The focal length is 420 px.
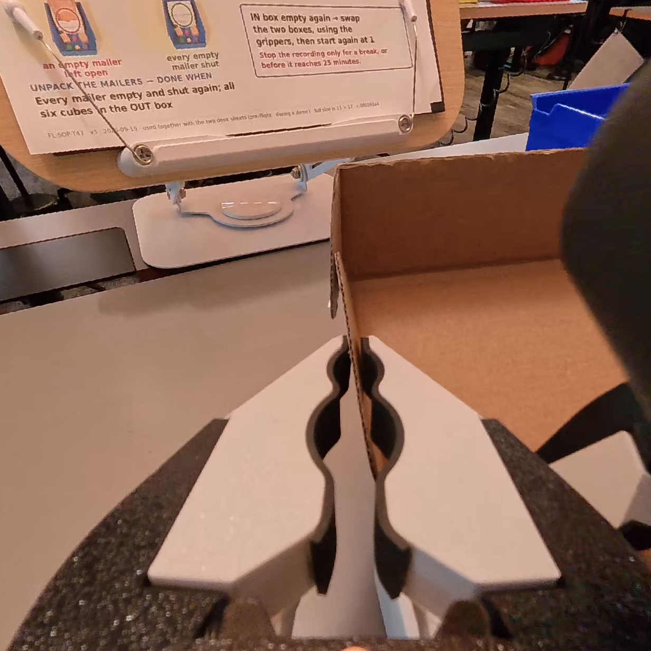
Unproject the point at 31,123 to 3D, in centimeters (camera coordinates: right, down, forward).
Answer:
(-16.7, -11.1, 28.2)

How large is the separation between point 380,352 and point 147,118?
0.845 ft

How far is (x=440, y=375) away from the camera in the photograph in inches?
6.57

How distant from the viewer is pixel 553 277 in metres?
0.190

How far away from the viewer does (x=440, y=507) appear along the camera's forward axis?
7.0cm

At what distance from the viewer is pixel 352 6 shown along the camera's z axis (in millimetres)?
340

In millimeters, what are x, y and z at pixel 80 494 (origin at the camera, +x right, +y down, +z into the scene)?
(-124, 90, 218)

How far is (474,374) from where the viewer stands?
16.6 centimetres

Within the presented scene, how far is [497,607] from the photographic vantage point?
0.054 meters

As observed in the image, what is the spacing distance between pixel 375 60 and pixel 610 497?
0.346 m

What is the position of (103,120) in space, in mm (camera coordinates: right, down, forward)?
(-132, -119, 293)

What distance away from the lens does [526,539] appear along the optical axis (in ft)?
0.206

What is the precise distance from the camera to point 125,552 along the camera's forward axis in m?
0.066

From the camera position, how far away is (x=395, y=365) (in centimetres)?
11.3

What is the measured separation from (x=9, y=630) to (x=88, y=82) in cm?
29.4
